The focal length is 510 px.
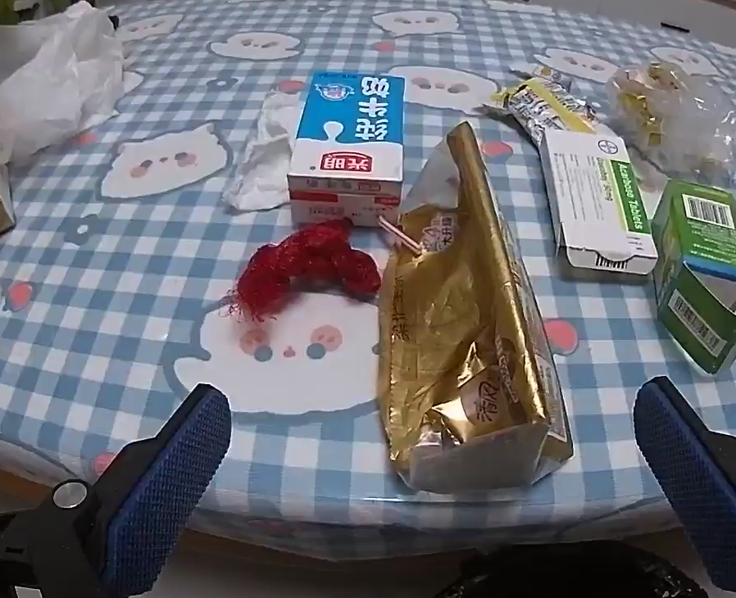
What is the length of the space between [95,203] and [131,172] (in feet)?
0.123

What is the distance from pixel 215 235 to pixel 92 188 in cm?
12.4

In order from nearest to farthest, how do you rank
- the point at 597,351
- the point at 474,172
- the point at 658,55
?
the point at 474,172 < the point at 597,351 < the point at 658,55

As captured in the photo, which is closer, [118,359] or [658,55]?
[118,359]

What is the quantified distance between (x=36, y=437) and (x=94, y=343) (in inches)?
2.51

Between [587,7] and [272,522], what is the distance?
1608mm

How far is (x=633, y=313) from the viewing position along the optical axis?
25.9 cm

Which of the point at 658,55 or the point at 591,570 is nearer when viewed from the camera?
the point at 591,570

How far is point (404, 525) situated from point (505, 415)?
74 mm

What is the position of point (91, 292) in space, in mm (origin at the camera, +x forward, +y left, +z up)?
(273, 168, 1)

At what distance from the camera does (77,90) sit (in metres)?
0.359

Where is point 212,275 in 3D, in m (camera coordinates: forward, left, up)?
(0.281, 0.090, 0.012)

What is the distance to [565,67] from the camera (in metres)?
0.441

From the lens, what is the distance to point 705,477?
0.072m

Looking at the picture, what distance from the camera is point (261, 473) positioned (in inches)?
8.37

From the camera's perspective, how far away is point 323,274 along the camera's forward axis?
265 mm

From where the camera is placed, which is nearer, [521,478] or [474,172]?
[521,478]

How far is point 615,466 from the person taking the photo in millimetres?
207

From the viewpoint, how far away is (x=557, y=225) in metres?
0.282

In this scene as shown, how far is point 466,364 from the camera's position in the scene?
211 millimetres

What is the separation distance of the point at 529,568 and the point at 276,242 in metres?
0.332

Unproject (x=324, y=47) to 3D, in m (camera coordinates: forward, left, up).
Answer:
(0.457, 0.048, 0.248)

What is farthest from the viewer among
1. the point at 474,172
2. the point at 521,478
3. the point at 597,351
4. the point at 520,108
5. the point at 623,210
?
the point at 520,108
